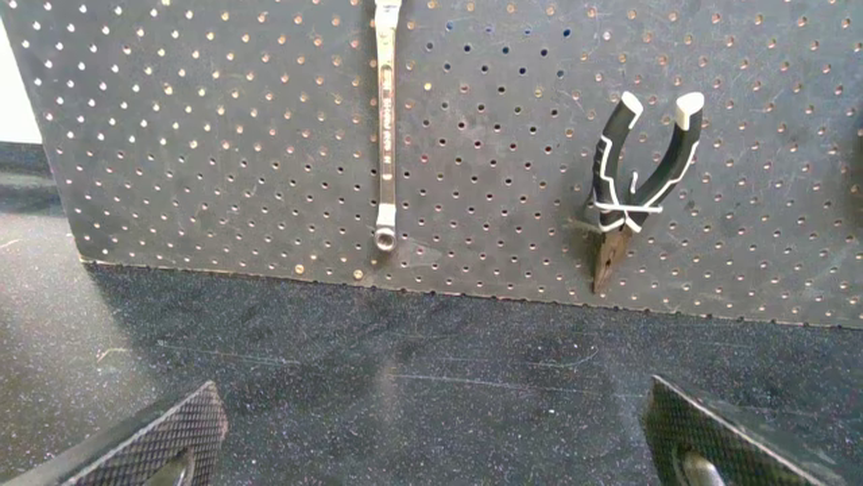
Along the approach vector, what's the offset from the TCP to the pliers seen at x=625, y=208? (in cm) 21.6
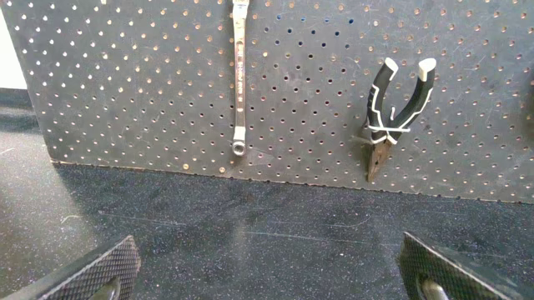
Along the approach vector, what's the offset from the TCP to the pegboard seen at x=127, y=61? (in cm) 26.3
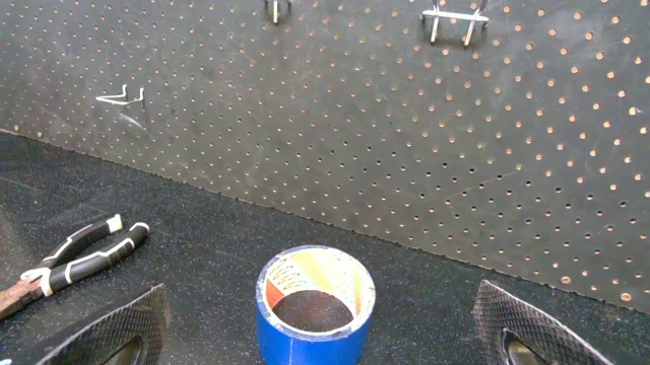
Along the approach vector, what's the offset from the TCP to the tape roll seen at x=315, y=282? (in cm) 15.1
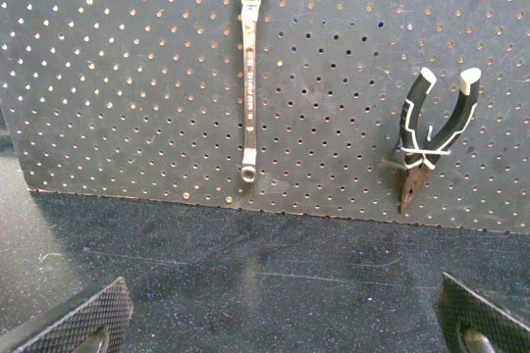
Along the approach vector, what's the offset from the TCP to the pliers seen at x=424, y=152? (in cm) 21.6
